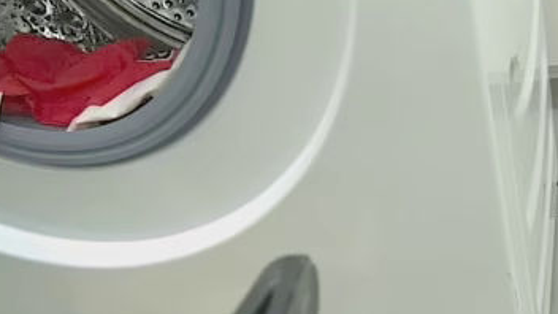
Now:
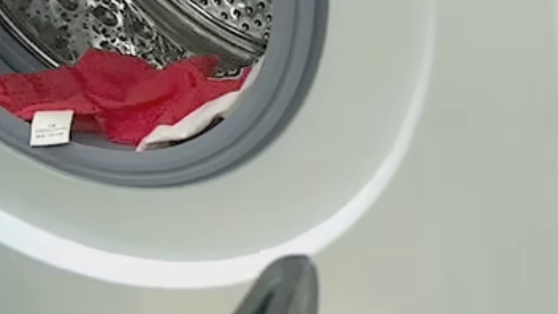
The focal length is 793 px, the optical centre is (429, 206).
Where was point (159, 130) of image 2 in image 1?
[89, 111]
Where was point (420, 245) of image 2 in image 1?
[349, 218]
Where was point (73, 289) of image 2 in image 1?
[5, 272]
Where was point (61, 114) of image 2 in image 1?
out of view
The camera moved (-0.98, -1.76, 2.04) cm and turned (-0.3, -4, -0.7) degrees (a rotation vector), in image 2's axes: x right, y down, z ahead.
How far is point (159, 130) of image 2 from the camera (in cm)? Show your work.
Same point in image 1: (89, 111)
Lens distortion: small
Corrected for the turn = (89, 111) rotated by (0.3, 4, 0.7) degrees = (154, 106)
Parallax in y = 106 - 130 = -24 px
Pixels from centre = 106 - 206 = -100 px
Depth = (focal length * move down - pixels from centre * move ahead) / parallax = (793 * (-1.76) - (-100) * 2.04) / (-24) = (-1395.68 - (-204)) / (-24) = -1191.68 / (-24) = 49.7 cm
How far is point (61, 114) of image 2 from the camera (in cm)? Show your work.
Same point in image 1: out of view, so can't triangulate
Depth by eye ≈ 50.2 cm
